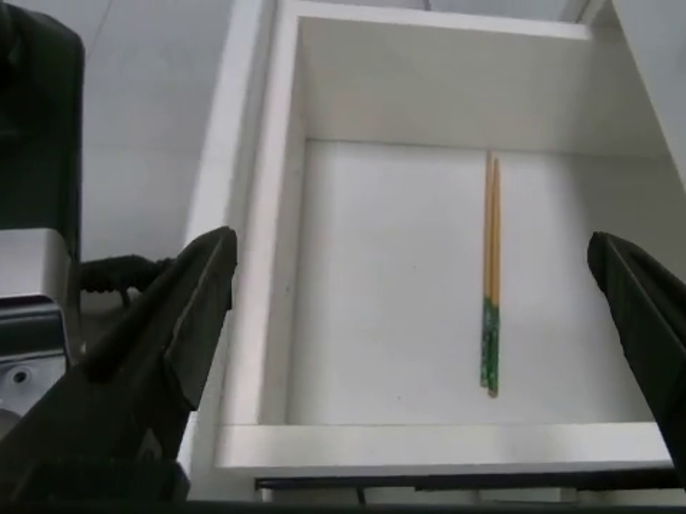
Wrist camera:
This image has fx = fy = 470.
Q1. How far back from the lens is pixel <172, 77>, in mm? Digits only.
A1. 991

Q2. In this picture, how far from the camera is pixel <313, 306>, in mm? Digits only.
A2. 384

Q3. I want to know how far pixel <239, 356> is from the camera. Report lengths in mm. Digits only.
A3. 224

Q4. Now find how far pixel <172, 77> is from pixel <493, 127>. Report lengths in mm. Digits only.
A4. 809

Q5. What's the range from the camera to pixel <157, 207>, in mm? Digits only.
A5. 848

